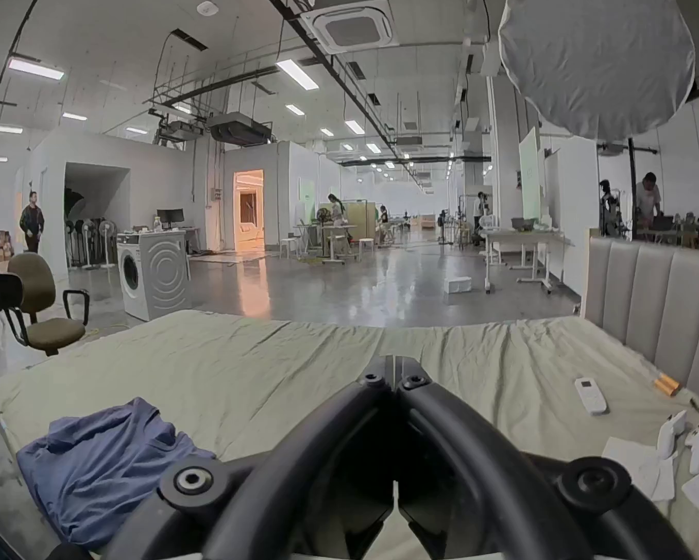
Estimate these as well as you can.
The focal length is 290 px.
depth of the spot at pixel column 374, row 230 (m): 7.31
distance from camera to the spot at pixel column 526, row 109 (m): 4.65
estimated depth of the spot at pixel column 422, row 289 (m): 3.66
